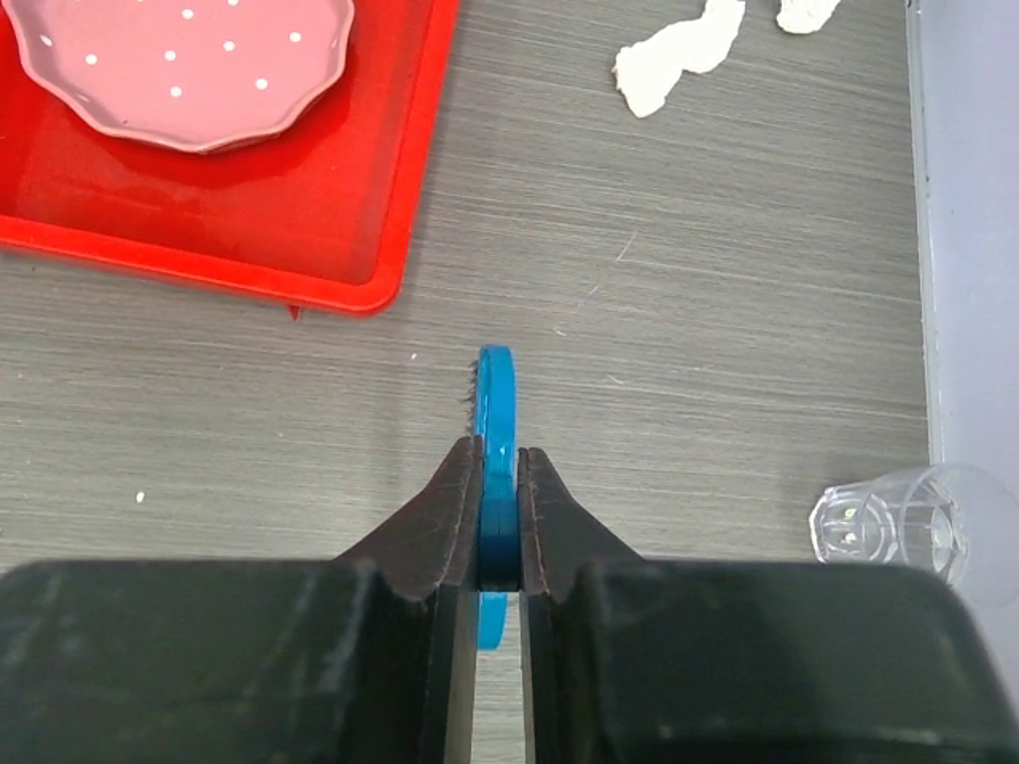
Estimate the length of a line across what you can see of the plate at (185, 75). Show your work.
Actual span ≈ 17.2 cm
Edge pixels: (31, 76), (339, 76)
Span in pixels = 339 - 31 = 308 px
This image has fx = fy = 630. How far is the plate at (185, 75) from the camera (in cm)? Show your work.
Depth = focal length * actual span / span in pixels = 630 * 17.2 / 308 = 35.2 cm
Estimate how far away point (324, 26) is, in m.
0.403
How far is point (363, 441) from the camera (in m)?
0.373
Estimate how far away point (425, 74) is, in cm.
34.1
